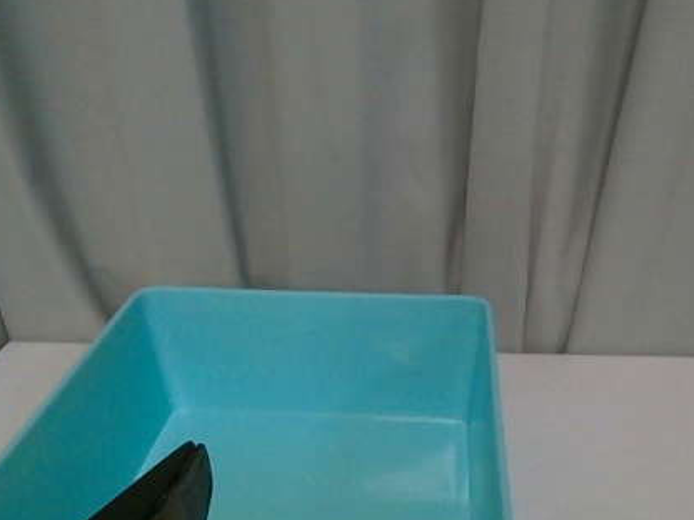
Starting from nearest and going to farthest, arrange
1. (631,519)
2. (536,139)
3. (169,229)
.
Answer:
1. (631,519)
2. (536,139)
3. (169,229)

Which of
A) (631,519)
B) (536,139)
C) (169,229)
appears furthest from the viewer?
(169,229)

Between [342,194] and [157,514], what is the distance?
415 mm

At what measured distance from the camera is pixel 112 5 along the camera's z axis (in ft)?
1.431

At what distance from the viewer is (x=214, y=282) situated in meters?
0.539

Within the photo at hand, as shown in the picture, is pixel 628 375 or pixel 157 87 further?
pixel 628 375

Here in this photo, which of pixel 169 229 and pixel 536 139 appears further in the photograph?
pixel 169 229

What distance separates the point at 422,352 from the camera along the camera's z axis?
45.9cm

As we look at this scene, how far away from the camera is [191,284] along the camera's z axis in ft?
1.782

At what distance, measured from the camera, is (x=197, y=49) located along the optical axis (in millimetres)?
445

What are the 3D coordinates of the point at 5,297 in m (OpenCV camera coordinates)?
(-0.284, 0.033, 0.582)

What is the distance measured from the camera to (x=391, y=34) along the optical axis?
1.426 feet

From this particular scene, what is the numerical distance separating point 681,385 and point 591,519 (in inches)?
6.92

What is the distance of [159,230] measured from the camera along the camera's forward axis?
51.9cm

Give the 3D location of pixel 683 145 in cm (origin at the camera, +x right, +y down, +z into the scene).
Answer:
(23.0, -7.8, 44.1)

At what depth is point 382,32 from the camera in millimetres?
433

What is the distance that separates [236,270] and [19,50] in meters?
0.207

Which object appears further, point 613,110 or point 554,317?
point 554,317

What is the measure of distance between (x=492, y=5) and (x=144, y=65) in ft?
0.738

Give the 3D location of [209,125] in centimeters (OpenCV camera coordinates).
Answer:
(-9.2, -9.0, 46.9)

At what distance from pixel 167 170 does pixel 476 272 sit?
0.784 ft

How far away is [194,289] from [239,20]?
179 mm

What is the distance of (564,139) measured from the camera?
18.11 inches
